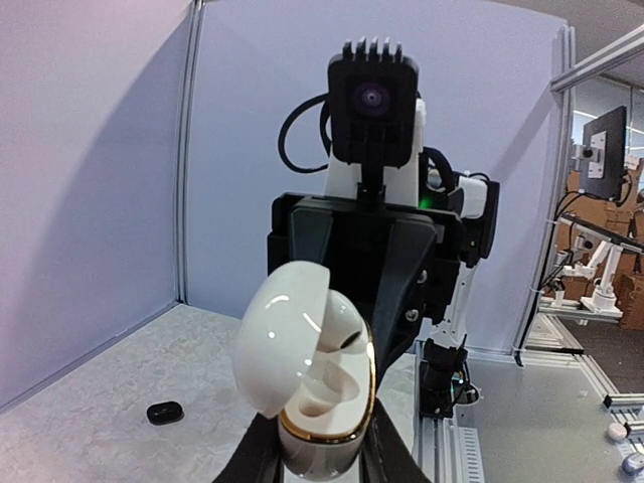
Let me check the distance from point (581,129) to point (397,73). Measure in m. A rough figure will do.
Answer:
It comes to 0.91 metres.
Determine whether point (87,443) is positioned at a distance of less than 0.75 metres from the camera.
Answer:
yes
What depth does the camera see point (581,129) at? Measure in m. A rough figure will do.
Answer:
Close to 0.69 metres.
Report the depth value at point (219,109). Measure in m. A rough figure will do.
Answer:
0.90 metres from the camera.
